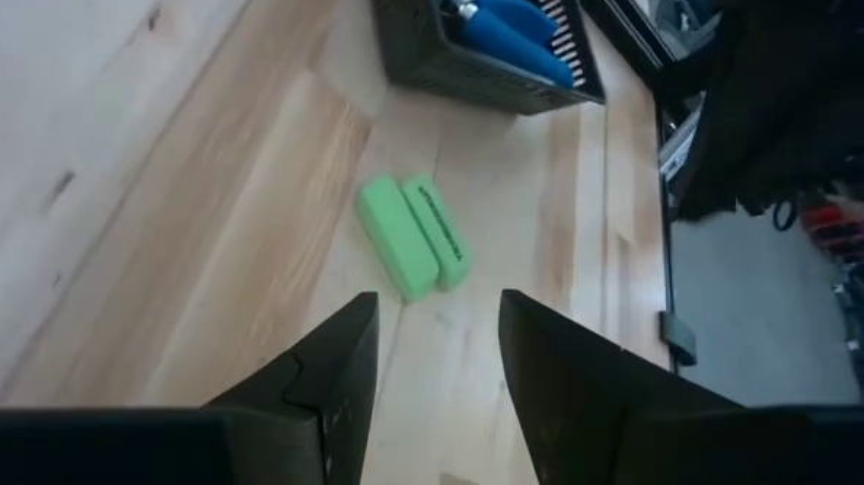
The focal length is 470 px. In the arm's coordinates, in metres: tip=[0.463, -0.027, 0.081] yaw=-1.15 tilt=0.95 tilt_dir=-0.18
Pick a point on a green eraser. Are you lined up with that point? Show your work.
Green eraser: at (386, 216)
Going straight down, the gripper lands at: (275, 353)
Error right in the image ≈ 0.044 m
Error up in the image ≈ 0.064 m
Image right, in the arm's axes = (cos(yaw), sin(yaw)) = (cos(-1.15), sin(-1.15)) = (0.408, -0.913)
Image up, in the arm's axes = (-sin(yaw), cos(yaw)) = (0.913, 0.408)
Move = error right × image right + error up × image up = 0.044 × (0.408, -0.913) + 0.064 × (0.913, 0.408) = (0.076, -0.014) m
Goal = tip + move = (0.463, -0.027) + (0.076, -0.014) = (0.539, -0.041) m
Distance to move = √(0.076² + (-0.014)²) = 0.077 m
Lined up (within 0.02 m)? 0.077 ≥ 0.02, so no
